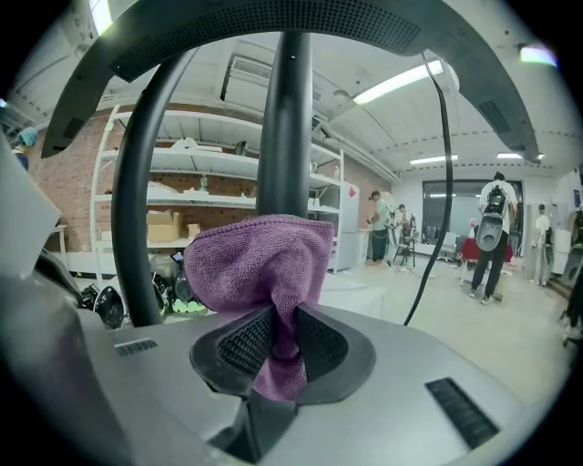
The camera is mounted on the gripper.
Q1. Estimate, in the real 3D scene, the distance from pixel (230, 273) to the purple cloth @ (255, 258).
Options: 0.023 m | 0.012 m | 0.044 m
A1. 0.023 m

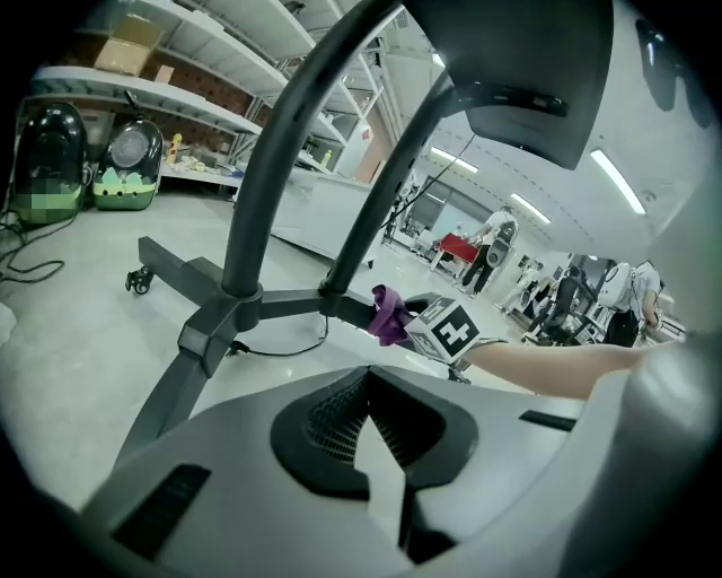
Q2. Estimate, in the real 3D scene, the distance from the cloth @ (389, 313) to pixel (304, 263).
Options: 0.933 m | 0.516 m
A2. 0.516 m

